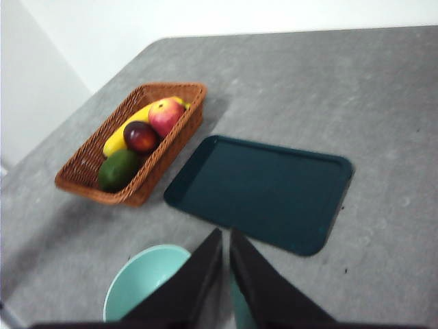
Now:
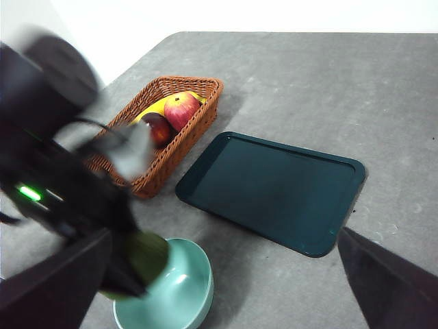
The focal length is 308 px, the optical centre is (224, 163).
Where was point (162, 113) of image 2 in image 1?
[146, 120]
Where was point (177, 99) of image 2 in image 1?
[161, 105]
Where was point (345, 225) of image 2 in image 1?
[334, 222]
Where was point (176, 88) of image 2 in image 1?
[160, 94]
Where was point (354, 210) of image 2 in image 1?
[342, 206]
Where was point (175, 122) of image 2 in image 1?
[160, 129]
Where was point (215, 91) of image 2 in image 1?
[199, 96]
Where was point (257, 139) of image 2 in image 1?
[244, 141]
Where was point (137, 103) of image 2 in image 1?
[121, 112]
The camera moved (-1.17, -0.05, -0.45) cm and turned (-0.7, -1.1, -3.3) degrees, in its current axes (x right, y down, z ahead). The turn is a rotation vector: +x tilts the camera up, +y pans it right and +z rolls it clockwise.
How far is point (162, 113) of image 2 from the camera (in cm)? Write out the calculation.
Match in image 1: (146, 120)
Lens distortion: small
Corrected for the turn = (146, 120) rotated by (0.7, 1.1, 3.3) degrees = (155, 112)
Parallax in x = 155 - 162 = -7 px, too small to triangulate
Depth by eye ≈ 61.3 cm
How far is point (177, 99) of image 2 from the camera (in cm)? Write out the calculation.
Match in image 1: (161, 105)
Lens distortion: small
Corrected for the turn = (161, 105) rotated by (0.7, 1.1, 3.3) degrees = (171, 98)
Parallax in x = 171 - 177 = -6 px, too small to triangulate
Depth by eye ≈ 56.8 cm
